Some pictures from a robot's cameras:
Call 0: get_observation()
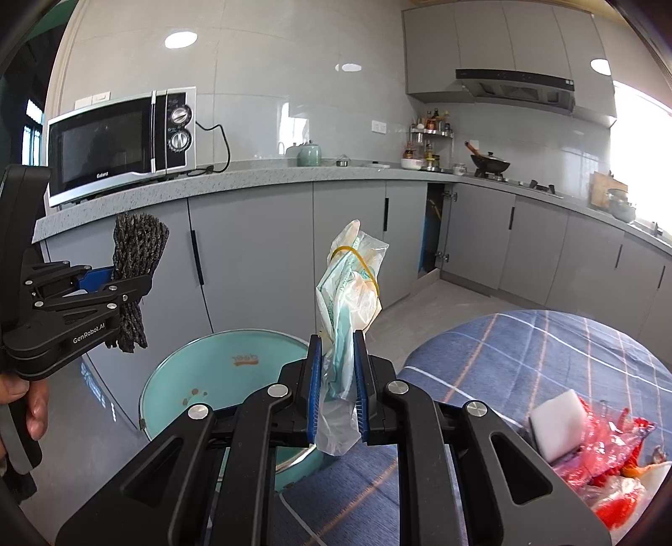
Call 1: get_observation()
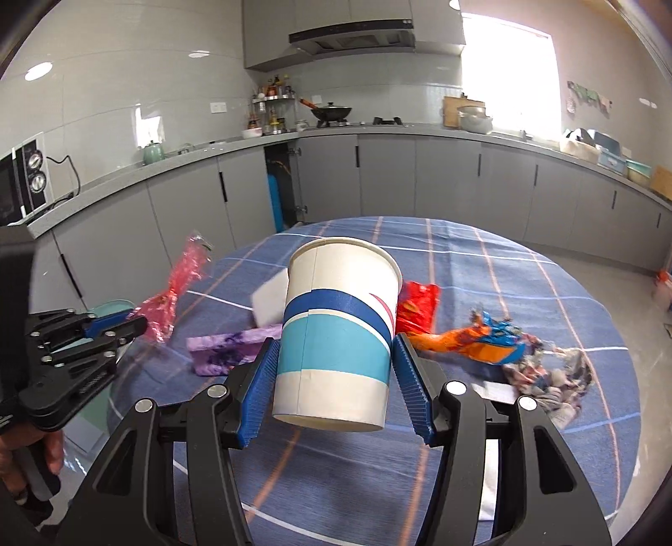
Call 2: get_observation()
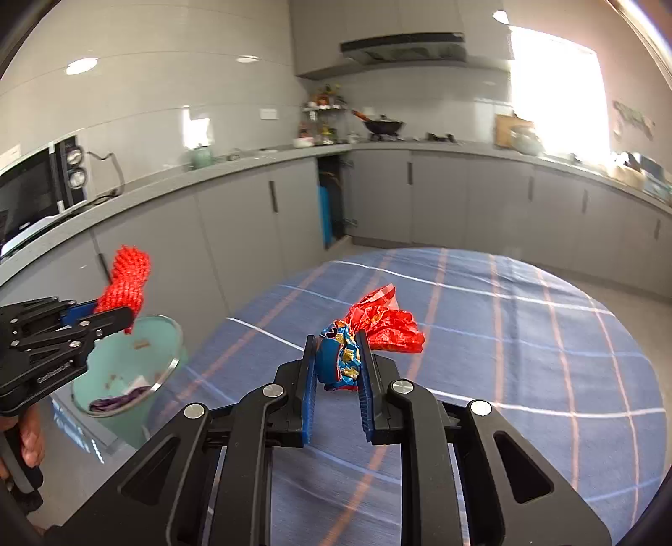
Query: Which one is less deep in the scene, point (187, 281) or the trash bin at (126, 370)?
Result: The trash bin at (126, 370)
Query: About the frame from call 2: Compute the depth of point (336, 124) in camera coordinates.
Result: Approximately 212 cm
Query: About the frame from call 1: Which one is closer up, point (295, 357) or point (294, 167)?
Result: Point (295, 357)
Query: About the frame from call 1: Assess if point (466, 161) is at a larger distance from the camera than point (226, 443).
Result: Yes
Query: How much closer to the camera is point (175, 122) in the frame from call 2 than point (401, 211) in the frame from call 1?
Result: 66 cm
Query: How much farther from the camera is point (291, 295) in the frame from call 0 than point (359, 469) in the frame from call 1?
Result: 74 cm
